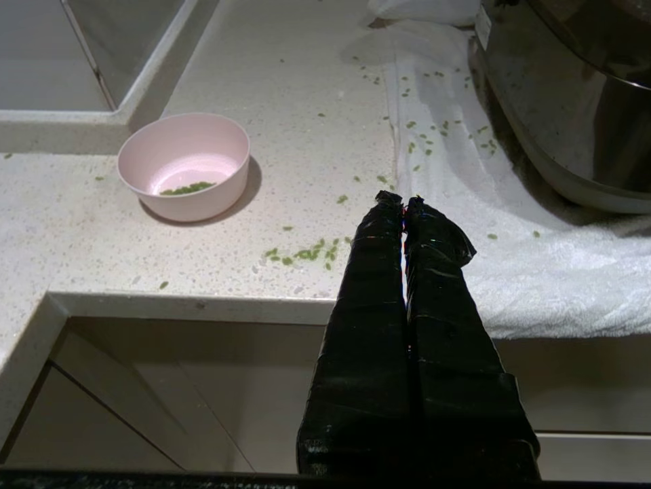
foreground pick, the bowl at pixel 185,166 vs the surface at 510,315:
surface at 510,315
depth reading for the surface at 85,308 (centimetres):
39.4
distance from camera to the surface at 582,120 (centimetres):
32.0
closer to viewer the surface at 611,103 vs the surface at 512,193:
surface at 611,103
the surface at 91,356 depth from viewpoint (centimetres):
46.2
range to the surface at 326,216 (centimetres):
41.6
